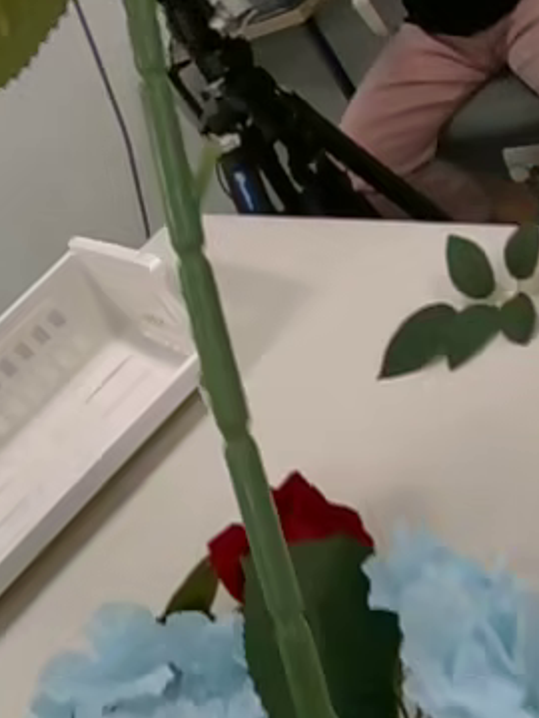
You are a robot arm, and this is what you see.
How far away from the viewer does the spot at pixel <328, 473> sit?

Close to 544 mm.

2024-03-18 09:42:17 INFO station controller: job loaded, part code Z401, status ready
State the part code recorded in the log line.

The part code is Z401.

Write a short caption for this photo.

Artificial flowers and a basket on a table

Tell me how far it is between the shallow white slotted crate at <6, 457> and the spot at pixel <18, 202>.

About 1663 mm.

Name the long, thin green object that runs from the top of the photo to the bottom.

An artificial flower stem

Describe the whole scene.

A green flower stem crosses a pale tabletop, with a red flower and pale blue flowers near the bottom. A white slotted basket sits on the left and a sprig of green leaves lies on the right. Behind the table are black tripod-like equipment and a seated person in pink trousers.

